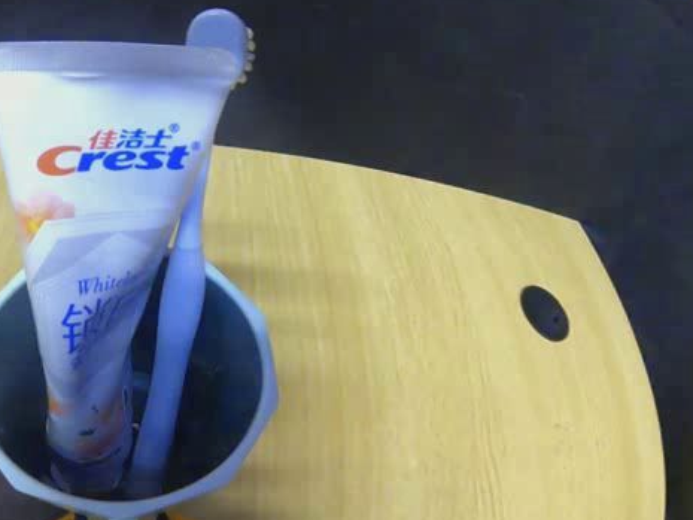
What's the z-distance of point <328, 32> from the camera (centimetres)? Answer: 27.9cm.
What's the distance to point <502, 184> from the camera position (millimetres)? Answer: Around 436mm.
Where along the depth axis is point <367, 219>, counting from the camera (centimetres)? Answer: Roughly 30.9cm from the viewpoint.
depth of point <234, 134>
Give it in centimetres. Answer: The depth is 34.5cm.
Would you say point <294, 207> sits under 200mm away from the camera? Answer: no
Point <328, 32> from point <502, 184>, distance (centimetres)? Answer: Estimated: 23.2cm.
